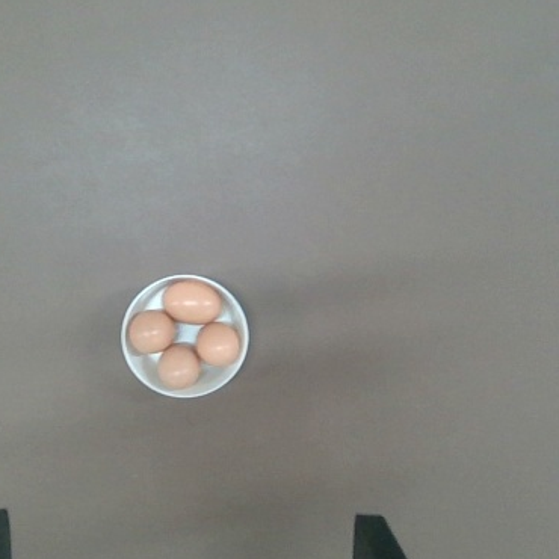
1. Should a person facing the camera turn right to look at the smooth orange-brown egg at (180, 367)?
Yes
2. Which side of the image centre has room free of the smooth orange-brown egg at (180, 367), left or right?
Right
